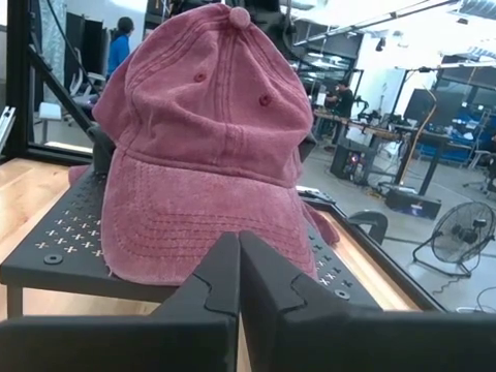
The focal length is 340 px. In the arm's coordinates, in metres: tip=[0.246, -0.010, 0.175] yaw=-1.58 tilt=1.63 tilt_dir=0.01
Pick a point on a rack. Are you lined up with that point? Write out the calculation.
Rack: pixel (60, 243)
Spot straight below the gripper: below the image
Offset right in the image ≈ -0.086 m
Offset up in the image ≈ 0.079 m
Image right, in the arm's axes = (cos(yaw), sin(yaw)) = (cos(-1.58), sin(-1.58)) = (-0.009, -1.000)
Image up, in the arm's axes = (-sin(yaw), cos(yaw)) = (1.000, -0.009)
Move = offset right × image right + offset up × image up = -0.086 × (-0.009, -1.000) + 0.079 × (1.000, -0.009) = (0.080, 0.085) m
Goal = tip + move = (0.246, -0.010) + (0.080, 0.085) = (0.326, 0.075) m
Length of the move = √(0.080² + 0.085²) = 0.117 m
Lined up (within 0.02 m)? 0.117 ≥ 0.02, so no
